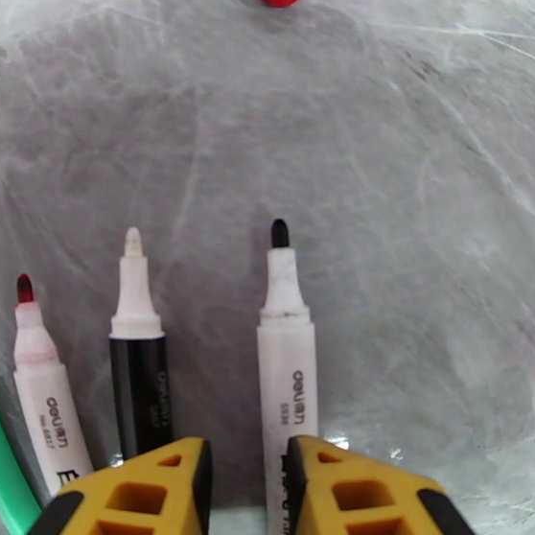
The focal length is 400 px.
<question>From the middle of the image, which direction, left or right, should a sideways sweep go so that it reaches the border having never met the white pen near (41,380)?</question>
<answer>Right.</answer>
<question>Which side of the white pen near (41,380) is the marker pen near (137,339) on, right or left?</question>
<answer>Right.</answer>
